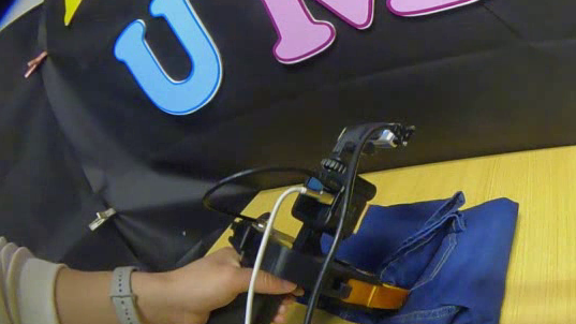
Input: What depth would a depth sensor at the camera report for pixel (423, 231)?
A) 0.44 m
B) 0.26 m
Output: A) 0.44 m
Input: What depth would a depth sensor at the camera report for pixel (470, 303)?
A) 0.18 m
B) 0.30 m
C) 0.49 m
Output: B) 0.30 m
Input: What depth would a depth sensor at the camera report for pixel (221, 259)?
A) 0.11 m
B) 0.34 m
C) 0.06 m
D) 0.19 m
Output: B) 0.34 m
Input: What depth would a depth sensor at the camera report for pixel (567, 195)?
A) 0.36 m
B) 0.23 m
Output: A) 0.36 m
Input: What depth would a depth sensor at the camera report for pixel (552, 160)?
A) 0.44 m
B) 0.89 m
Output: A) 0.44 m
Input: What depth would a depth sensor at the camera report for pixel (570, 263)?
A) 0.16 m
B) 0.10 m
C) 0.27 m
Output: C) 0.27 m
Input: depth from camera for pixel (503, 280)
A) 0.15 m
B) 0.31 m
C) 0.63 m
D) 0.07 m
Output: B) 0.31 m
